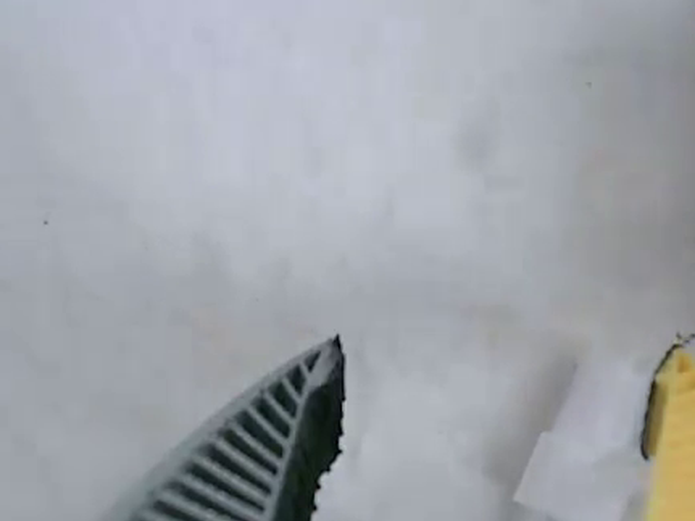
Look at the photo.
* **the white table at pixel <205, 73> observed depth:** 8.4 inches
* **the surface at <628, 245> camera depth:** 7.2 inches
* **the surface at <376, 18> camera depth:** 8.3 inches
